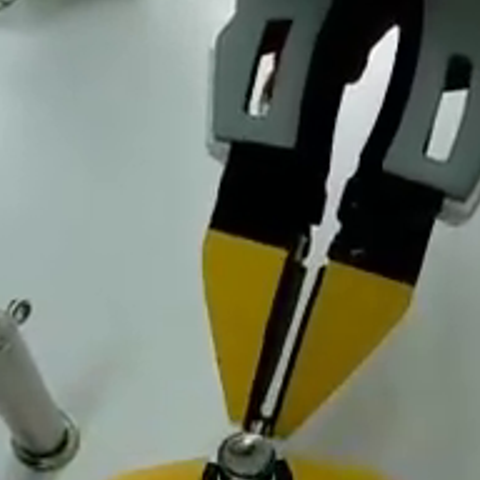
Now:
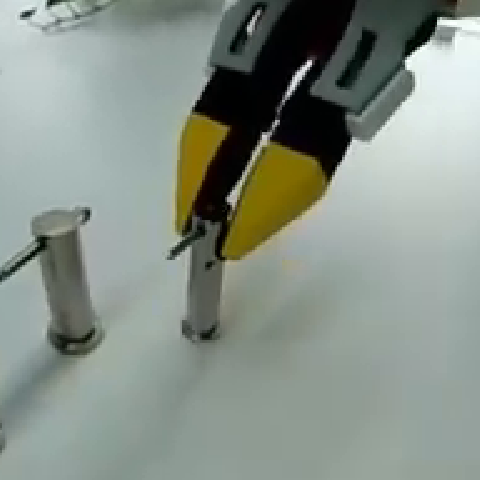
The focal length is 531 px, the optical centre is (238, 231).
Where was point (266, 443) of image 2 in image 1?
out of view
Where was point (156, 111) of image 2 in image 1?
[85, 116]
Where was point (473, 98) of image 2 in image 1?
hidden
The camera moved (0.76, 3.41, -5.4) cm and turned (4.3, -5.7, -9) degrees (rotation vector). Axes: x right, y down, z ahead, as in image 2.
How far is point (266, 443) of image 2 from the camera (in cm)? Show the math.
In image 1: out of view, so can't triangulate
Depth: about 20.1 cm
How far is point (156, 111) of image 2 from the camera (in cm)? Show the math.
In image 1: (85, 116)
Lens distortion: too large to triangulate
Depth: about 46.3 cm
